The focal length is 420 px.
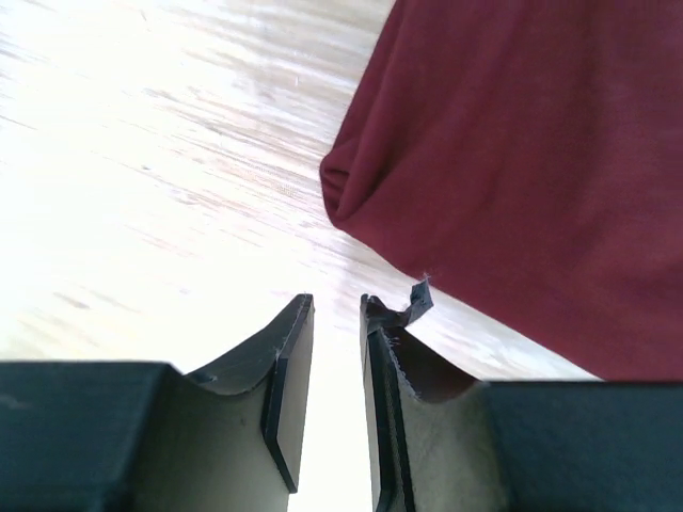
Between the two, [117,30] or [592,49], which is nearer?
[592,49]

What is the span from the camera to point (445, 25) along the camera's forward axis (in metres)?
0.16

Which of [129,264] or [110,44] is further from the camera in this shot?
[129,264]

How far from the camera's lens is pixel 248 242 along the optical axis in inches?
8.32

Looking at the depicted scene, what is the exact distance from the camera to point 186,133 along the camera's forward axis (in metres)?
0.20

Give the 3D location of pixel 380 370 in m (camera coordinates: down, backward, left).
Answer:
(0.025, -0.091, -0.008)

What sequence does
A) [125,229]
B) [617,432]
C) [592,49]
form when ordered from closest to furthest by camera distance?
[617,432] < [592,49] < [125,229]

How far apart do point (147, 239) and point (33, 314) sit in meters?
0.11

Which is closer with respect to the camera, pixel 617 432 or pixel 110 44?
pixel 617 432

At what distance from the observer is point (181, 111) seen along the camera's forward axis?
20.2 centimetres

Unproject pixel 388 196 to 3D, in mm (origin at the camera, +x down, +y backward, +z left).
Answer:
(-25, -179, -20)

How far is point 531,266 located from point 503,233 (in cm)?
1.8

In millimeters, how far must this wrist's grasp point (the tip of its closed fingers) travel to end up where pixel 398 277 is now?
54

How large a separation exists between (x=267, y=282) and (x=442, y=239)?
9.2 centimetres

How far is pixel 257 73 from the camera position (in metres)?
0.19

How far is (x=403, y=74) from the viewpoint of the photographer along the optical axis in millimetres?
165

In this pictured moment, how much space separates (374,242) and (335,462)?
132mm

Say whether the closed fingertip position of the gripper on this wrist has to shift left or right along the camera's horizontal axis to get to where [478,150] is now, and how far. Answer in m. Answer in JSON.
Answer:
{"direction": "right", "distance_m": 0.056}

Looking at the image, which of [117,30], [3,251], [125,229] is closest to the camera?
[117,30]

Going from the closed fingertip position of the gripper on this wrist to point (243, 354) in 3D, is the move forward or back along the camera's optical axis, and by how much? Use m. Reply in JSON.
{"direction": "back", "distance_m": 0.059}

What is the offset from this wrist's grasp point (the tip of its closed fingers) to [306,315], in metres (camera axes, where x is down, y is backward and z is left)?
(0.000, 0.026, 0.008)

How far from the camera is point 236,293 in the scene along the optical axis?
0.22m

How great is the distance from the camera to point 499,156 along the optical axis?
0.16 meters

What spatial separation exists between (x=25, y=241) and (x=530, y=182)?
0.927ft

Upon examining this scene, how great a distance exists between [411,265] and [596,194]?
0.247ft

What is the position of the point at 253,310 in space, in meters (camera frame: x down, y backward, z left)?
(0.029, -0.221, 0.047)

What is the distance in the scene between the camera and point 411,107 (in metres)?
0.17
